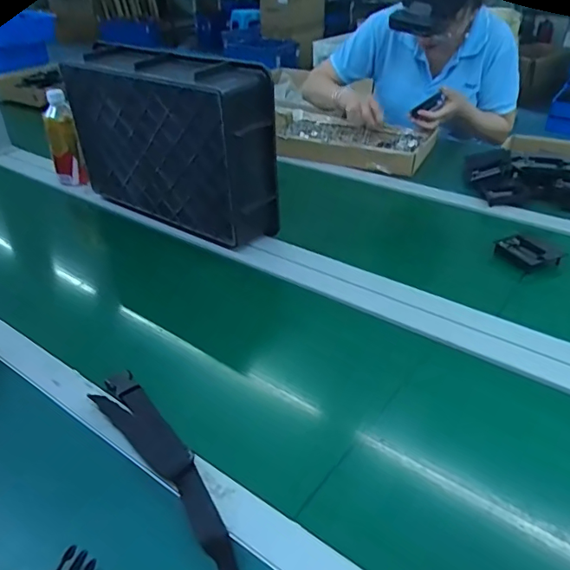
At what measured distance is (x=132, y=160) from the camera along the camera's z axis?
933 millimetres

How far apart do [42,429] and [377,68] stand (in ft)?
4.288

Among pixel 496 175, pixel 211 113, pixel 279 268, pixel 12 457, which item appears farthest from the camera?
pixel 496 175

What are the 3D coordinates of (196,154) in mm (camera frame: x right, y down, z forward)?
(-136, -200, 774)

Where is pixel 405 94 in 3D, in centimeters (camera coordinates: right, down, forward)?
(35.3, -55.6, 147.7)

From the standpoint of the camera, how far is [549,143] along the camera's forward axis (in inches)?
66.05

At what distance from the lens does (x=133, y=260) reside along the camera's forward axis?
1579mm

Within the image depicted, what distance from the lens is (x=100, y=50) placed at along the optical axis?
3.565 ft

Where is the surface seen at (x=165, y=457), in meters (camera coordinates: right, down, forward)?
(-0.114, 0.165, 0.483)

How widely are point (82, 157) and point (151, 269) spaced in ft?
1.909

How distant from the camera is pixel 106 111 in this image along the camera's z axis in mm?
896

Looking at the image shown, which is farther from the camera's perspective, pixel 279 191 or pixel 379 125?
pixel 379 125

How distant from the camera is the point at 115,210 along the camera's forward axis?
1.289 m

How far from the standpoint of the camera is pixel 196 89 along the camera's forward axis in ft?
2.375

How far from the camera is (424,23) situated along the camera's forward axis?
1168 millimetres

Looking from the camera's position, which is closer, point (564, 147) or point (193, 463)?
point (193, 463)

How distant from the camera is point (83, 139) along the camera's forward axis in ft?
3.337

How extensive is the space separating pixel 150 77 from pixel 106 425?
0.543 metres

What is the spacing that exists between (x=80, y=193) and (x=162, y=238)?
0.459 m

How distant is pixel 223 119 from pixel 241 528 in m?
0.526

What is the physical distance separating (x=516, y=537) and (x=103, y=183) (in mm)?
908

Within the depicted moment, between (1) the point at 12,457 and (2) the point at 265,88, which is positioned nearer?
(1) the point at 12,457

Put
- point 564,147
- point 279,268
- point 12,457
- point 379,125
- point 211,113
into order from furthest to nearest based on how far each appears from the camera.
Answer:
point 564,147 → point 379,125 → point 279,268 → point 211,113 → point 12,457
